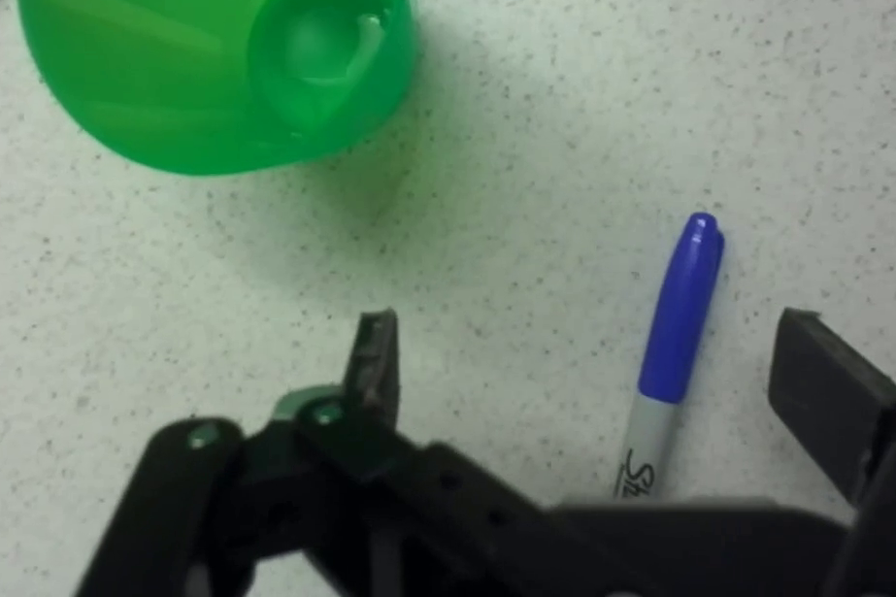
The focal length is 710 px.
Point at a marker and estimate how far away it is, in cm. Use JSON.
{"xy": [689, 280], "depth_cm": 19.3}
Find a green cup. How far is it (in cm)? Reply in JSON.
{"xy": [253, 3], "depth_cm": 20.4}
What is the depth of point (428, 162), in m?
0.21
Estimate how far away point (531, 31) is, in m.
0.20
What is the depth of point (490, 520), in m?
0.09
